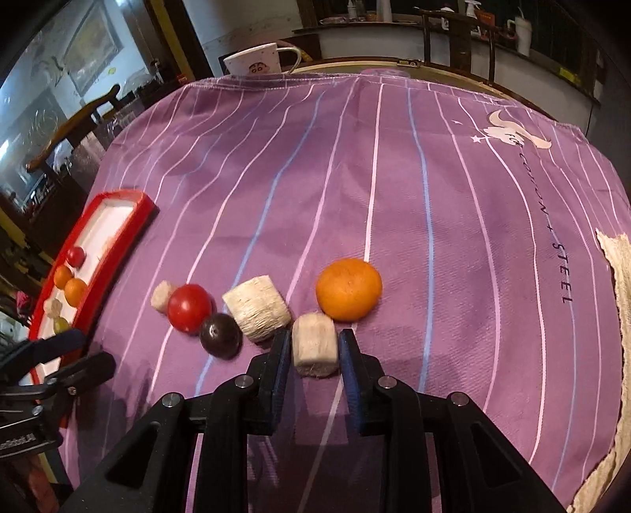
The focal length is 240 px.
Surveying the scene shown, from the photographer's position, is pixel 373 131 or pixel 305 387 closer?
pixel 305 387

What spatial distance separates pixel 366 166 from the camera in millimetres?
190

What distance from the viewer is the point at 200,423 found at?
0.06 meters

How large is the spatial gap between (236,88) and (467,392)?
0.51m

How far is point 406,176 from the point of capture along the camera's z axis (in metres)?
0.18

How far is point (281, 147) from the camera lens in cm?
23.5

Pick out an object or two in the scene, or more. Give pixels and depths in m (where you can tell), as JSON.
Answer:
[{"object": "mug", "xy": [255, 61]}, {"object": "purple striped cloth", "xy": [394, 205], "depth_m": 0.166}]

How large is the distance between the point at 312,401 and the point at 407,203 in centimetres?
14.7

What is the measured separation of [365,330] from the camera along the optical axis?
0.13m

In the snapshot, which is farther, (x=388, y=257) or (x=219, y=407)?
(x=388, y=257)

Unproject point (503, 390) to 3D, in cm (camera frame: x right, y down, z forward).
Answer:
(10.8, 6.6, 9.1)

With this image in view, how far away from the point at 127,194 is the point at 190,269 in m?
0.18

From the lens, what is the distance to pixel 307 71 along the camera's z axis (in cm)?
43.7

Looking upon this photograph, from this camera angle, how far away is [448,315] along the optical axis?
121 millimetres

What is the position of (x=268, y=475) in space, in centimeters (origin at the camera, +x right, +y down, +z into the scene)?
(-2.3, 11.1, 9.6)

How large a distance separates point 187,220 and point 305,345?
0.550 ft

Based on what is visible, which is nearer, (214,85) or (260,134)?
(260,134)

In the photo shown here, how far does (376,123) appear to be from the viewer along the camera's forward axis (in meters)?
0.23
